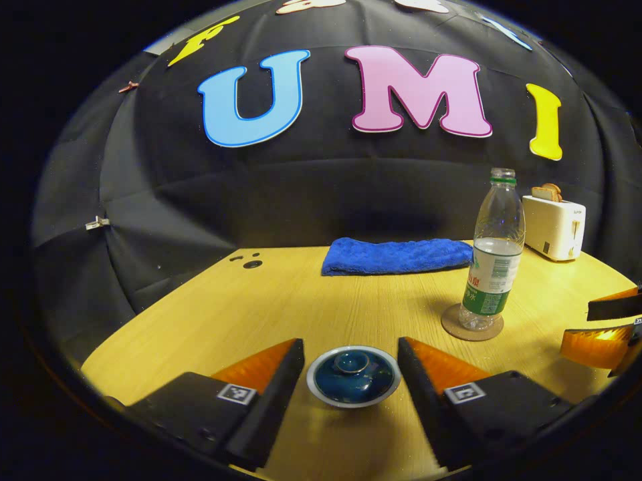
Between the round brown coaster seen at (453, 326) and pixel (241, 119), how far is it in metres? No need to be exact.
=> approx 0.68 metres
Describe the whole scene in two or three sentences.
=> A gripper with black and orange fingers reaches over a light wooden table, with a shiny dark teal round object between its fingers. Further back on the table are a blue towel, a clear plastic bottle on a round brown coaster, and a white toaster. Behind the table hangs a black cloth decorated with large colourful letters.
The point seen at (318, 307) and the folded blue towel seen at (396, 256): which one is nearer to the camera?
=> The closer one is the point seen at (318, 307).
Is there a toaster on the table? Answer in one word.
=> Yes
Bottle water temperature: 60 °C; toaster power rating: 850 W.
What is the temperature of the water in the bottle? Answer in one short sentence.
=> The water in the bottle is at 60 °C.
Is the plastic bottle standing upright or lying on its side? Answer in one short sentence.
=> The bottle is standing upright.
